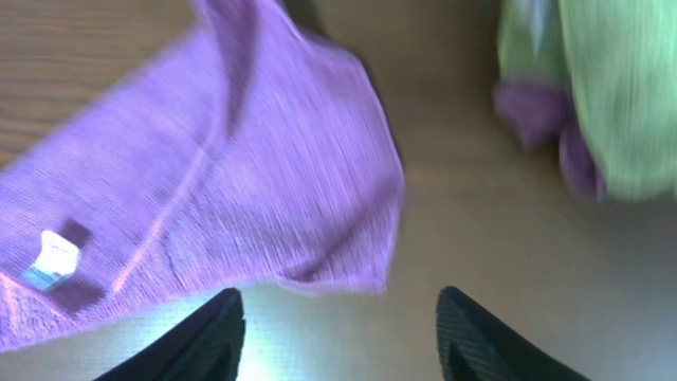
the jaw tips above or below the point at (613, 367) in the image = above
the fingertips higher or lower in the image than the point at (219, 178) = lower
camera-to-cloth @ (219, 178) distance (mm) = 240
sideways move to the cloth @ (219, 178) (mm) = left: 82
